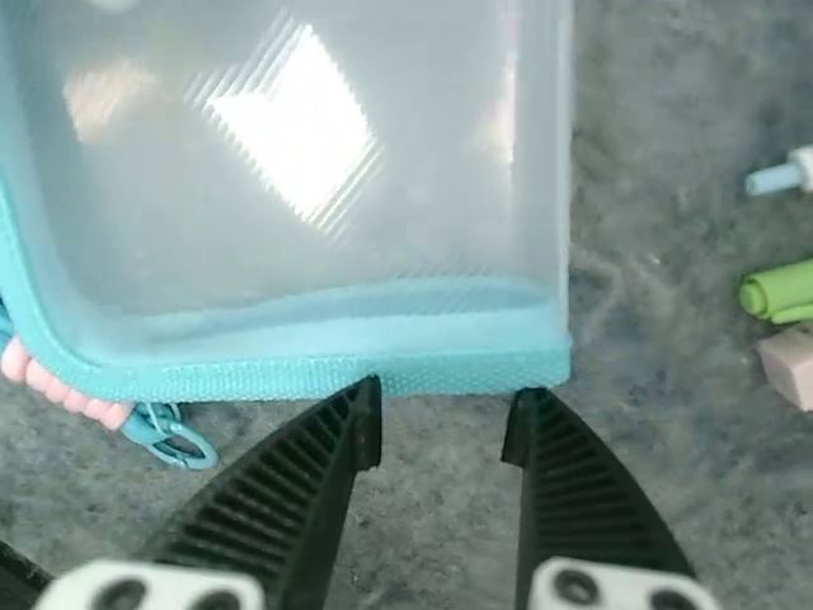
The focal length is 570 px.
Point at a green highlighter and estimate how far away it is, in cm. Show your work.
Position in the image: (778, 295)
Edges: (776, 268), (776, 323)
Size in pixels = 323 − 268 = 55 px
Actual size ≈ 1.3 cm
Depth = focal length × actual size ÷ size in pixels = 570 × 1.3 ÷ 55 = 13.5 cm
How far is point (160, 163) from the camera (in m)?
0.13
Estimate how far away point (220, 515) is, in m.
0.09
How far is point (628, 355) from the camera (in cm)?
15.2
